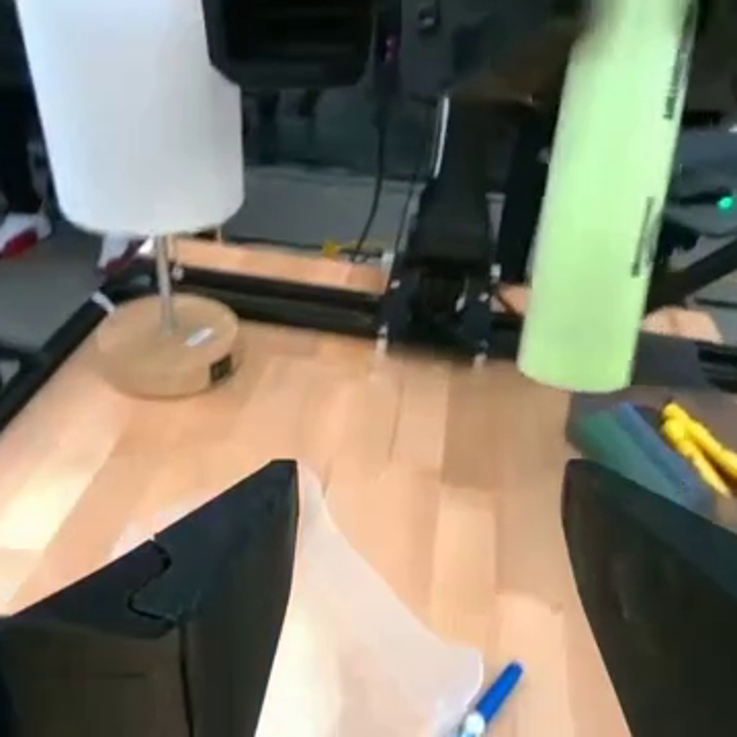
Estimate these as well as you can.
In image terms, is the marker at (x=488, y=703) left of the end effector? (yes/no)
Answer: No.
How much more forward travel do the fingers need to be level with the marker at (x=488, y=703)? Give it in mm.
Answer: 218 mm.
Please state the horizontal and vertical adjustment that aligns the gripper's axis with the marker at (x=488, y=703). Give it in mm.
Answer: Right by 70 mm, then down by 275 mm.
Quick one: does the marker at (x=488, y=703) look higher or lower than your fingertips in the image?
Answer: Lower.
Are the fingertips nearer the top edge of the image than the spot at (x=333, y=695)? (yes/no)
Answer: Yes.
